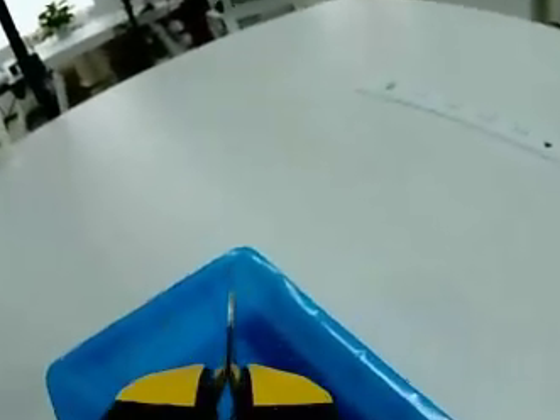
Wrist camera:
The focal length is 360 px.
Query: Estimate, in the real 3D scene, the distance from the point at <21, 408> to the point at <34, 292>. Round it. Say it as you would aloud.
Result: four inches
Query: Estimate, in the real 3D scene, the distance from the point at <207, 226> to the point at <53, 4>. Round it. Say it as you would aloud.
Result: one hundred twenty-one inches
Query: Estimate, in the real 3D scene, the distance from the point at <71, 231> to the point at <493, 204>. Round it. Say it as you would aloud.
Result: fourteen inches
